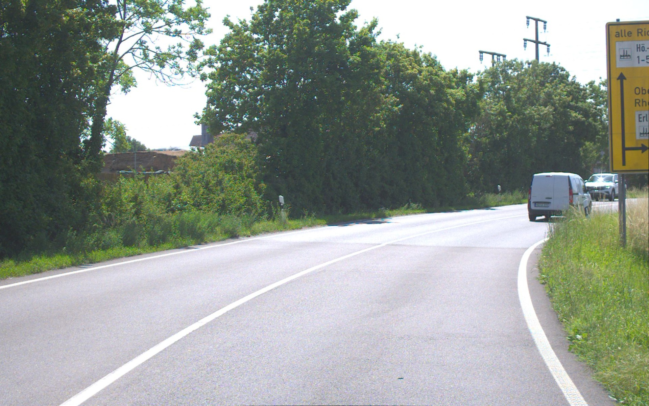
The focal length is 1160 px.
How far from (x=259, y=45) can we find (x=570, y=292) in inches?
1130

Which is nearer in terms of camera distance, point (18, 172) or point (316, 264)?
point (316, 264)

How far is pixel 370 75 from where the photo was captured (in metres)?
42.3

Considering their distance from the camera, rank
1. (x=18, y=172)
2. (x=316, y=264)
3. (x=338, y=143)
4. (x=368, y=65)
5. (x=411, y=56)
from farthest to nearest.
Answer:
(x=411, y=56) > (x=338, y=143) > (x=368, y=65) > (x=18, y=172) > (x=316, y=264)

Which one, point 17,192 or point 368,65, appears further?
point 368,65

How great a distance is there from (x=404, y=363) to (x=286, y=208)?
1119 inches

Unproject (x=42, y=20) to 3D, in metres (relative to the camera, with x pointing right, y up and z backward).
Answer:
(-5.23, 3.32, -21.65)

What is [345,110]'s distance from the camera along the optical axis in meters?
44.0

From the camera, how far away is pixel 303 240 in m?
28.5

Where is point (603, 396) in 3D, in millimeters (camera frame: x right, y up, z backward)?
(2043, -1426, -8408)

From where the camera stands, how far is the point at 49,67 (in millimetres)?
23429

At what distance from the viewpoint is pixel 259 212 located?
3104 cm

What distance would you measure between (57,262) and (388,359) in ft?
32.6

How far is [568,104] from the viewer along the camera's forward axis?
72973mm

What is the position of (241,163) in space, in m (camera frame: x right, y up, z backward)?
(-2.55, 1.12, -36.61)

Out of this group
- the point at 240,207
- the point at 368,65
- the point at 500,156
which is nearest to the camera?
the point at 240,207

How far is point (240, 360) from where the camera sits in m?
9.85

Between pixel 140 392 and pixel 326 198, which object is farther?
pixel 326 198

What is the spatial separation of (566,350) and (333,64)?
30.8m

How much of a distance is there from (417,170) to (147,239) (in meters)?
29.6

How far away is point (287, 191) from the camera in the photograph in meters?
39.6

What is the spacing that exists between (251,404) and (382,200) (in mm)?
40788

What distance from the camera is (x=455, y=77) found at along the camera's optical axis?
2091 inches
